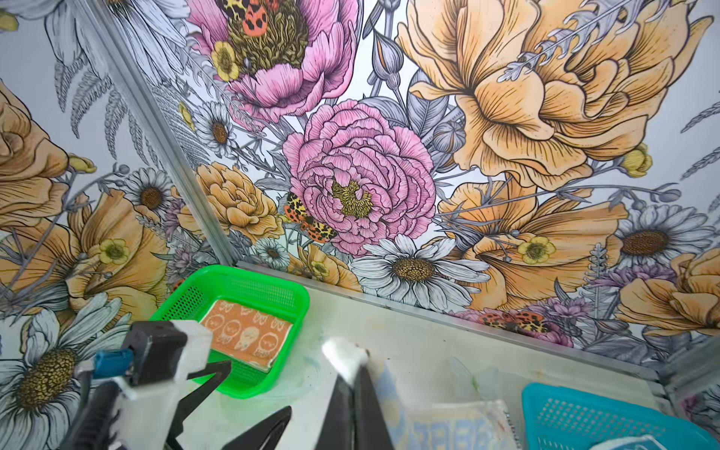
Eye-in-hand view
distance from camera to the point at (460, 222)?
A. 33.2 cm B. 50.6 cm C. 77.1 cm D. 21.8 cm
B. 50.6 cm

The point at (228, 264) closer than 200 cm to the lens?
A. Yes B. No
A. Yes

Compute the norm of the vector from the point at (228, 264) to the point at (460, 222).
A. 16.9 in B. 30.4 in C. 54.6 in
B. 30.4 in

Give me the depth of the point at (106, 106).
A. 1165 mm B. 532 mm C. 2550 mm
B. 532 mm

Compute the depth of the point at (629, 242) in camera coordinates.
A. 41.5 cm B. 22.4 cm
A. 41.5 cm

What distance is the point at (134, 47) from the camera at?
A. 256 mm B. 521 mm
B. 521 mm

